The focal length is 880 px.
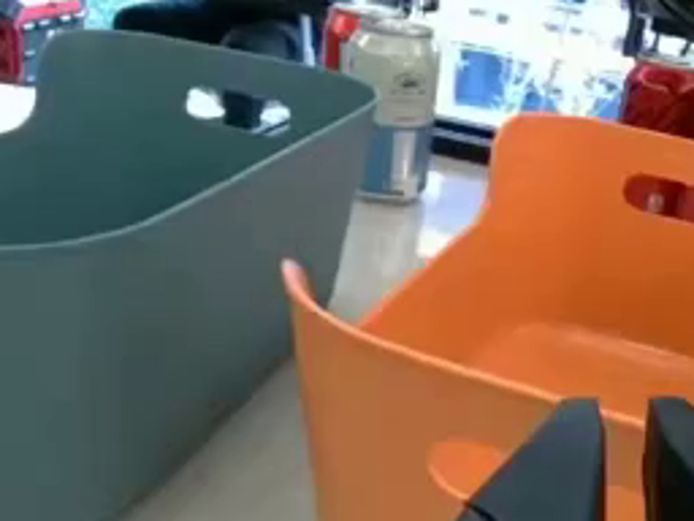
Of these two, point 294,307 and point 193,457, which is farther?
point 193,457

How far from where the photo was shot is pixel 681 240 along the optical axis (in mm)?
429

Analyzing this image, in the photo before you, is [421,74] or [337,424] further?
[421,74]

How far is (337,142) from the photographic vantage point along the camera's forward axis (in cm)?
38.2

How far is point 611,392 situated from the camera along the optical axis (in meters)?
0.407

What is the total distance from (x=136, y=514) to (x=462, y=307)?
0.165m

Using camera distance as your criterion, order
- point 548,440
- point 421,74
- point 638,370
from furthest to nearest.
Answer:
point 421,74 → point 638,370 → point 548,440

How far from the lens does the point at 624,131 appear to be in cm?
43.0

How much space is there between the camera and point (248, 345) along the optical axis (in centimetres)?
36.9

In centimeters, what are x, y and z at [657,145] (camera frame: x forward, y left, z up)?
(42.4, -15.6, 5.9)

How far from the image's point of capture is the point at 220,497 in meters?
0.334

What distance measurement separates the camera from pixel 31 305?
0.257 meters

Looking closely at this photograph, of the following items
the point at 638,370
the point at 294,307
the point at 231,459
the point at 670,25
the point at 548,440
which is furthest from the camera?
the point at 670,25

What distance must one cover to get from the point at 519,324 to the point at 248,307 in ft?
0.531

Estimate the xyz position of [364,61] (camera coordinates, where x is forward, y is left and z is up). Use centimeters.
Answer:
(62.1, -1.5, 13.8)

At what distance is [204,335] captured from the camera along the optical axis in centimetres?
32.4

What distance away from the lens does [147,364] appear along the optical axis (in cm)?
29.1

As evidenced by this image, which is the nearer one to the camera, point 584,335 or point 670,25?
point 584,335

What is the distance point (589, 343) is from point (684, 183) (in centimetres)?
9.6

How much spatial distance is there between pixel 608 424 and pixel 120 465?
17.0 centimetres

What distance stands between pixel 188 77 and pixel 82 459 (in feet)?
0.894

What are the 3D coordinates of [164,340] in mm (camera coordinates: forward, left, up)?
(296, 57, -26)

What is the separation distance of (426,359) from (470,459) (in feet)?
0.114
